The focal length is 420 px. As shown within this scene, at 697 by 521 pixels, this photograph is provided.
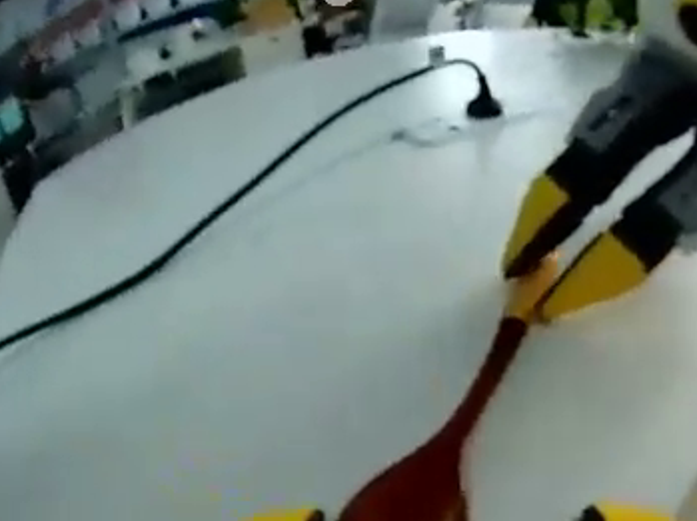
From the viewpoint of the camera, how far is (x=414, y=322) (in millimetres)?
177

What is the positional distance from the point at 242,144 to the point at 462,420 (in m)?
0.37

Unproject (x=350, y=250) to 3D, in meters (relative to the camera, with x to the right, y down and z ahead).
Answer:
(0.001, -0.005, 0.227)

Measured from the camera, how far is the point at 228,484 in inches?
5.20

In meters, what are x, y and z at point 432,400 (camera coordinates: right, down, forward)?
(0.030, 0.051, 0.143)

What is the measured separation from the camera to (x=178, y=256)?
264 millimetres

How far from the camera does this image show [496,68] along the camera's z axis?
556 mm

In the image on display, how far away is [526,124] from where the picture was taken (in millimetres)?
350

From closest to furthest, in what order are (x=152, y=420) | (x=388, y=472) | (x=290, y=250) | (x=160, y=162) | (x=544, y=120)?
(x=388, y=472), (x=152, y=420), (x=290, y=250), (x=544, y=120), (x=160, y=162)

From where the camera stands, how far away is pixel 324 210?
26.9 cm

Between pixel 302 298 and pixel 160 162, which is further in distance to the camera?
pixel 160 162

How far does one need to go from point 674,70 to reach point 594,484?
0.570 feet

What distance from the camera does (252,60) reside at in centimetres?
236.6

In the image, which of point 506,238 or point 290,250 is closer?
point 506,238

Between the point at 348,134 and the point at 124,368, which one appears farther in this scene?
the point at 348,134

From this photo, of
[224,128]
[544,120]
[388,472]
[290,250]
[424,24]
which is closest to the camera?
[388,472]

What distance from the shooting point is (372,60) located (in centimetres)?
70.0

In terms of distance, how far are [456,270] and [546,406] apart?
0.279 ft

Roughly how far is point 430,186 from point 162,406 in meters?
0.20

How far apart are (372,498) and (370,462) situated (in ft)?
0.07

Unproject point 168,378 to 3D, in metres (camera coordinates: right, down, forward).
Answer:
(-0.088, 0.050, 0.180)

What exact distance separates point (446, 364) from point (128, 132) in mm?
752

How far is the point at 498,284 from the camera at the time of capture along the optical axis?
0.609ft
